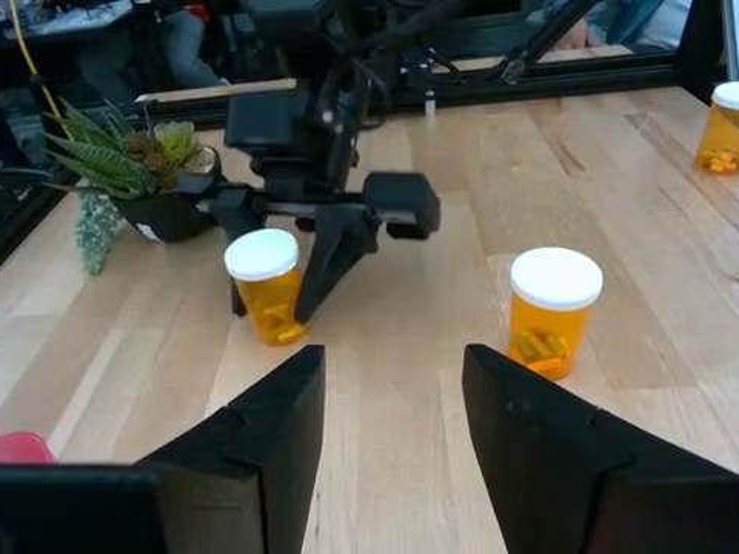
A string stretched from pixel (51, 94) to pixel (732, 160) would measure 75.7 inches.
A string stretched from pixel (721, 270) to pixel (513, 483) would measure 13.7 inches.
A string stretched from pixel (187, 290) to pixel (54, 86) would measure 69.7 inches.
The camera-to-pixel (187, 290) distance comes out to 15.0 inches.
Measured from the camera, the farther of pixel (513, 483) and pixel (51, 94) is pixel (51, 94).
